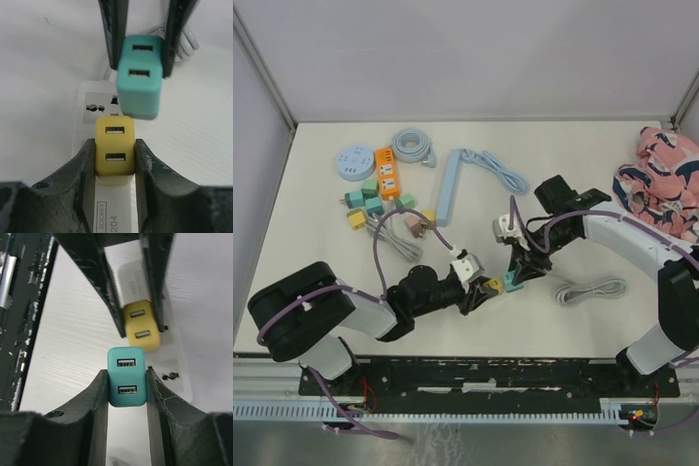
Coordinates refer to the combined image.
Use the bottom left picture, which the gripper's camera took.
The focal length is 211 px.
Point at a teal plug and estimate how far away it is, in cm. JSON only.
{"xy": [126, 383], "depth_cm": 13.6}
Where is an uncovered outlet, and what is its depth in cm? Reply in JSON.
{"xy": [171, 375], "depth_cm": 24.0}
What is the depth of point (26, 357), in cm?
27.2
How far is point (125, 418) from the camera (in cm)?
24.8
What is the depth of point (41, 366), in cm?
26.8
